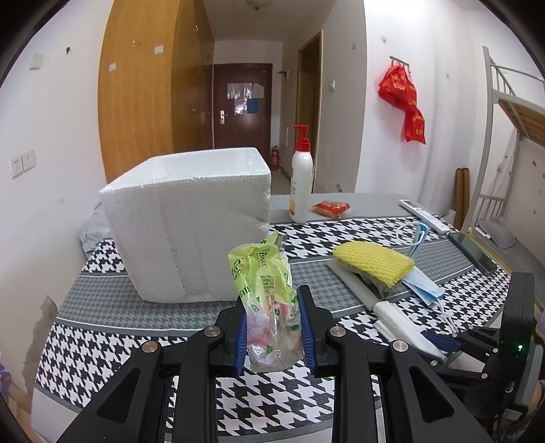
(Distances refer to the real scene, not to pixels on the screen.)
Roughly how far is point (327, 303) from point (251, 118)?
12.466 ft

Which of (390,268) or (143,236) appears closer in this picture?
(143,236)

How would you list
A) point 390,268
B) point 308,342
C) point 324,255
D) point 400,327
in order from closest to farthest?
point 308,342
point 400,327
point 390,268
point 324,255

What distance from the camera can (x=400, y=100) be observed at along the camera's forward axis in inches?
40.52

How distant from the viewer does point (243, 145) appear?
355.4cm

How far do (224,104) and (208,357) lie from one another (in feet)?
12.915

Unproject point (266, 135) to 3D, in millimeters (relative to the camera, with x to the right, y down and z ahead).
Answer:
(-136, -1860, 3535)

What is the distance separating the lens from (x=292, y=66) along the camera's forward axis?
90.99 inches

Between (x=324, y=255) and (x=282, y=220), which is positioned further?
(x=282, y=220)

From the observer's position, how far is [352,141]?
137.7 cm

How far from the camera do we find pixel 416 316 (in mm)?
227

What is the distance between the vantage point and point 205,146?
2560 mm

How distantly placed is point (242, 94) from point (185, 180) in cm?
381.4

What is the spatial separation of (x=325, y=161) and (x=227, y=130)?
2.297 metres

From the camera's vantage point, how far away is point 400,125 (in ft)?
3.974

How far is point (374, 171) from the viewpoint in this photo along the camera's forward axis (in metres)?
1.395

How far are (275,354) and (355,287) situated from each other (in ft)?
0.688

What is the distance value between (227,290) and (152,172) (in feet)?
0.670

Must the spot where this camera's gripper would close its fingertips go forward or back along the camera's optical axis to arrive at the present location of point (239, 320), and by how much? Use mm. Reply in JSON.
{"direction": "back", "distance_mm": 42}

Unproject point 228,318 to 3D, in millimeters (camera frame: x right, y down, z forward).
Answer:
(-22, 38, 92)

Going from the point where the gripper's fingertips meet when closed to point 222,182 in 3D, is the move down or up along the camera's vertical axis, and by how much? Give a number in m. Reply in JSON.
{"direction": "up", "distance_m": 0.082}

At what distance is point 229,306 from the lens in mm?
252

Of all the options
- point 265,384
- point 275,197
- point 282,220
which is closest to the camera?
point 265,384

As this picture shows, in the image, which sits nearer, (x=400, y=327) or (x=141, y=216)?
(x=141, y=216)

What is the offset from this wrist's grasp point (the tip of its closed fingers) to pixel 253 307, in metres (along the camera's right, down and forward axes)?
(-0.010, 0.001, -0.028)

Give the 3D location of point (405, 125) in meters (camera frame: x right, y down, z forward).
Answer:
(1.001, -0.852, 1.198)

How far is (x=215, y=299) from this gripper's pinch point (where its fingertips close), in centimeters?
14.8
